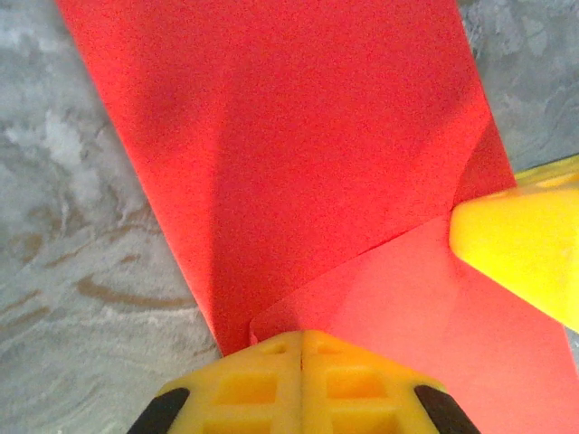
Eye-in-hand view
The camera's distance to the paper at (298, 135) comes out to 0.084 meters.
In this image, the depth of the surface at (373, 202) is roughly 0.097 meters.
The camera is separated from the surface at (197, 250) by 0.078 meters.
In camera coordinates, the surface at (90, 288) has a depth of 0.070 meters.
